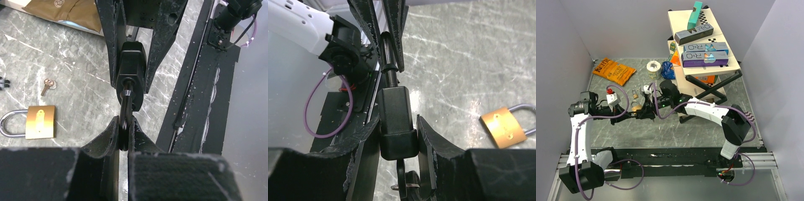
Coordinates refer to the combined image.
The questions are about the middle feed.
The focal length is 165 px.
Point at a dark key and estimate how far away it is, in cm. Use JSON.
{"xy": [402, 180], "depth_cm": 11.2}
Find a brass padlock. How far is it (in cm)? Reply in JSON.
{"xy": [502, 127], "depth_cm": 29.1}
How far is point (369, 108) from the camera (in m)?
0.394
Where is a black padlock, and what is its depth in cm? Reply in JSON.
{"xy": [395, 116], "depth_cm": 11.1}
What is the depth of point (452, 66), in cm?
38.4
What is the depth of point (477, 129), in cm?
31.6
